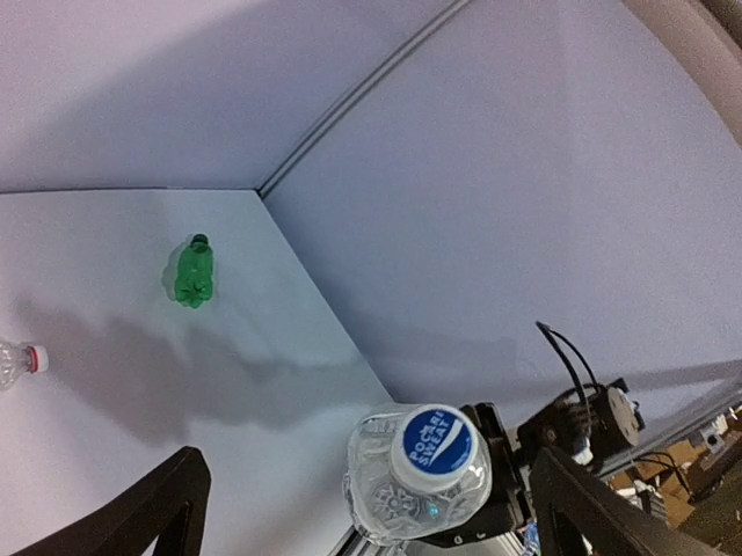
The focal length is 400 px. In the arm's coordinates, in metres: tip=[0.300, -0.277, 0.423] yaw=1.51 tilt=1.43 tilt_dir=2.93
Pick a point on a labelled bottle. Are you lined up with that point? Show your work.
Labelled bottle: at (419, 477)
Where the gripper would land if it went straight down: (65, 537)
Gap right in the image: about 0.034 m
Gap up in the image: about 0.012 m
Image right, in the arm's axes = (cos(yaw), sin(yaw)) = (cos(1.51), sin(1.51)) = (0.061, 0.998)
Image up, in the arm's axes = (-sin(yaw), cos(yaw)) = (-0.998, 0.061)
Move = gap right * image right + gap up * image up = 0.034 * (0.061, 0.998) + 0.012 * (-0.998, 0.061) = (-0.010, 0.035) m
Target = tip + move = (0.300, -0.277) + (-0.010, 0.035) = (0.290, -0.242) m
Distance to move = sqrt((-0.010)^2 + 0.035^2) = 0.036 m
Lined up (within 0.02 m)? 0.036 >= 0.02, so no
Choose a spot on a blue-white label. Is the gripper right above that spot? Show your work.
Blue-white label: at (436, 440)
Where the gripper would land if it went straight down: (65, 537)
Gap right in the image: about 0.036 m
Gap up in the image: about 0.024 m
Image right, in the arm's axes = (cos(yaw), sin(yaw)) = (cos(1.51), sin(1.51)) = (0.061, 0.998)
Image up, in the arm's axes = (-sin(yaw), cos(yaw)) = (-0.998, 0.061)
Move = gap right * image right + gap up * image up = 0.036 * (0.061, 0.998) + 0.024 * (-0.998, 0.061) = (-0.022, 0.037) m
Target = tip + move = (0.300, -0.277) + (-0.022, 0.037) = (0.278, -0.240) m
Distance to move = sqrt((-0.022)^2 + 0.037^2) = 0.043 m
Lined up (within 0.02 m)? 0.043 >= 0.02, so no
